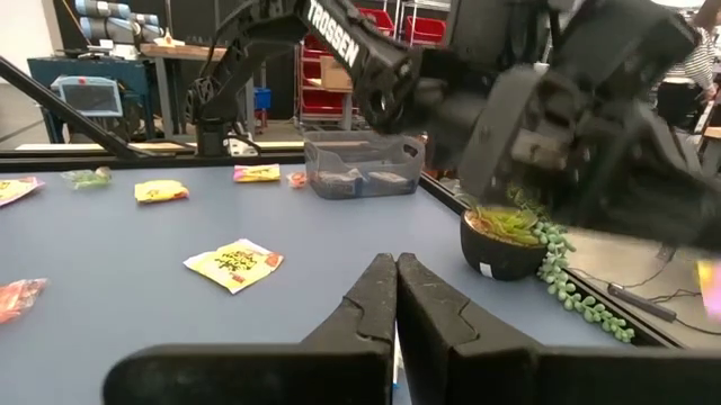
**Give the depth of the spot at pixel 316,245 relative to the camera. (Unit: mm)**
449 millimetres

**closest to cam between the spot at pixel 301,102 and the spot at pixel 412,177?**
The spot at pixel 412,177

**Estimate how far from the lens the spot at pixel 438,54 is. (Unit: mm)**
254 millimetres

